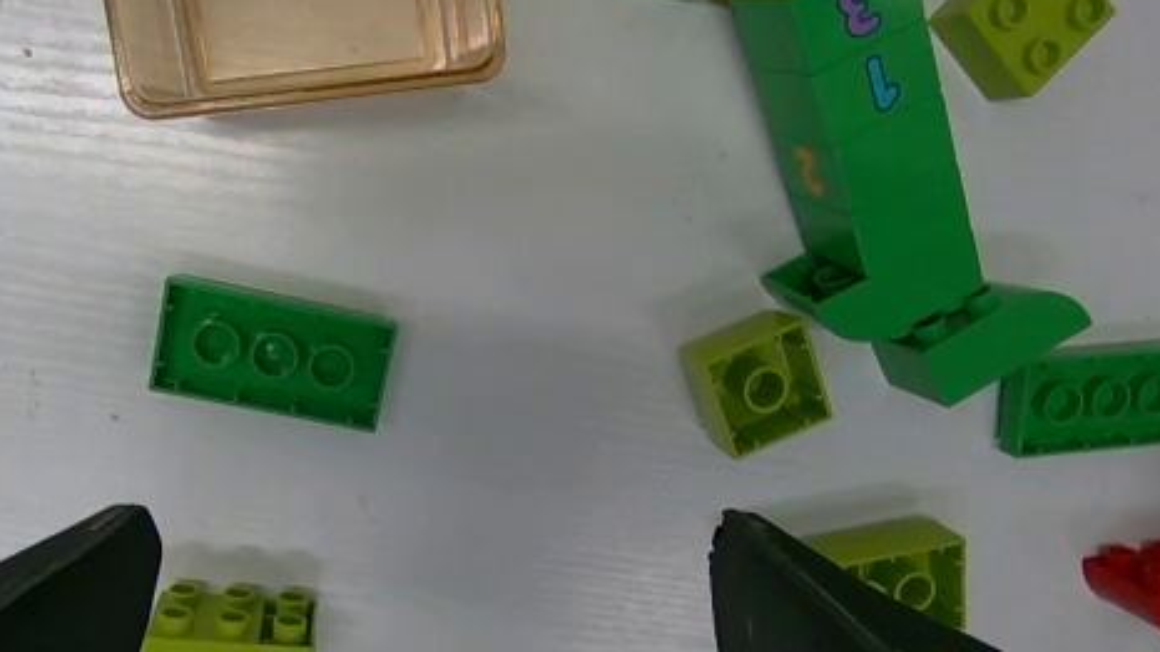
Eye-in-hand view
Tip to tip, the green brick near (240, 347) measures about 0.063 meters.
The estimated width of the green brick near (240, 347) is 0.033 meters.
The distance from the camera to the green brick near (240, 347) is 0.268 meters.
